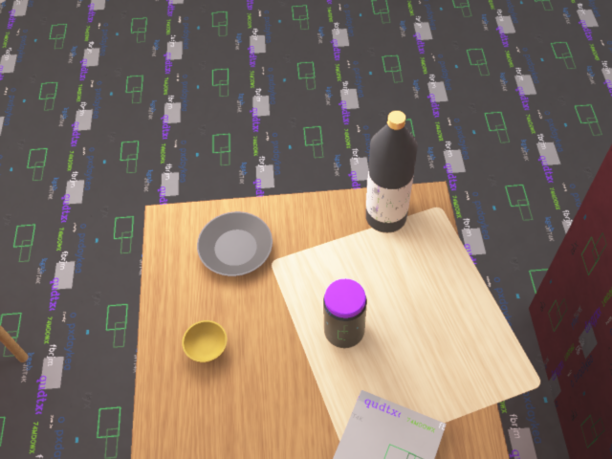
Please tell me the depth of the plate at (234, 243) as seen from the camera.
Close to 1.49 m.

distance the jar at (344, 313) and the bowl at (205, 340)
Best guess: 0.30 m.

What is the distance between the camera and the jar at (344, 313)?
1.24 m, roughly.

